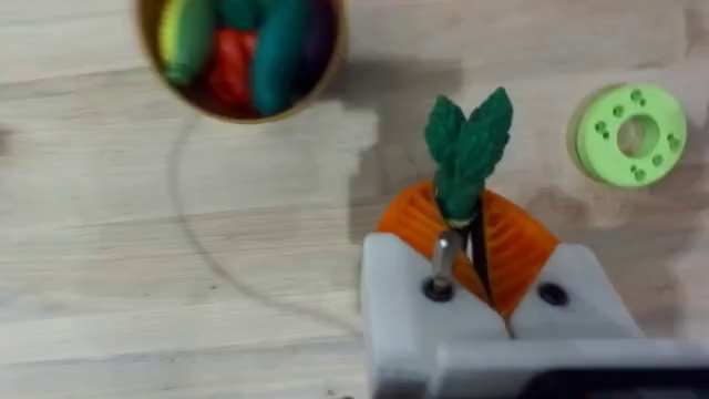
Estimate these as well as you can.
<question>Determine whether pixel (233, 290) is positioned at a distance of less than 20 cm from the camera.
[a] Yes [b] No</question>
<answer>[b] No</answer>
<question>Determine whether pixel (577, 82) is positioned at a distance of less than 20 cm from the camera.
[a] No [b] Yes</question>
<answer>[a] No</answer>
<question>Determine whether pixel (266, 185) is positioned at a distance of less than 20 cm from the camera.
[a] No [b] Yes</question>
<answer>[a] No</answer>
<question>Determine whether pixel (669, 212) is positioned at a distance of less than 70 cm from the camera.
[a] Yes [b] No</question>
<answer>[a] Yes</answer>
